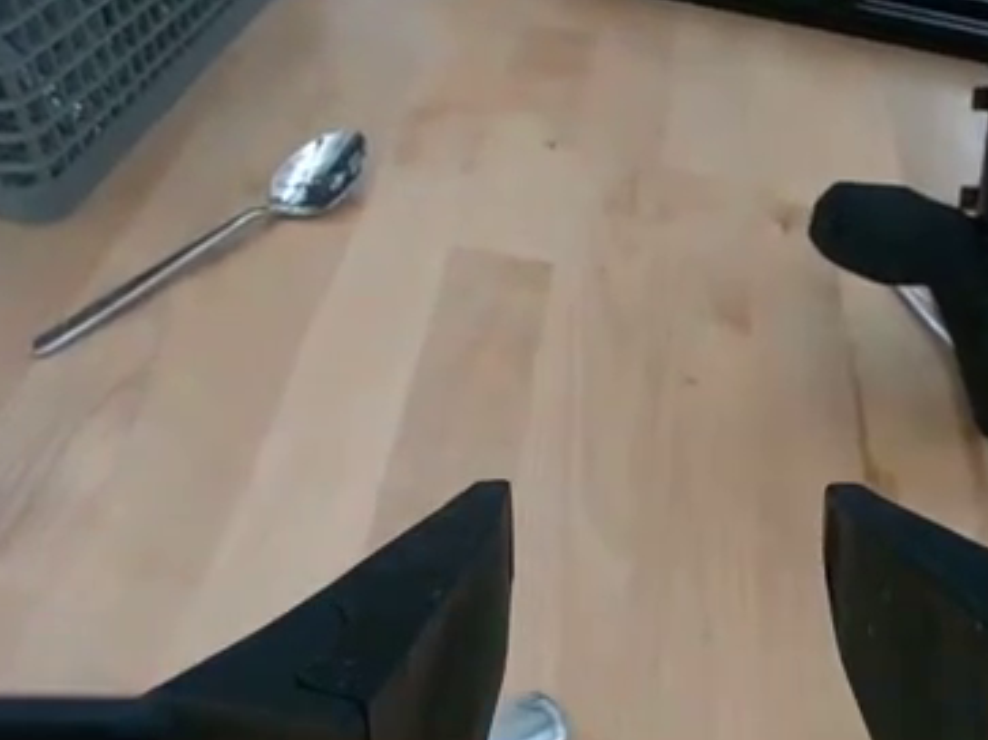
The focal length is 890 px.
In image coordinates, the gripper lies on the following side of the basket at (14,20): right.
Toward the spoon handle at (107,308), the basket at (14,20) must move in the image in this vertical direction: down.
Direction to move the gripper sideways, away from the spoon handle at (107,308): right.
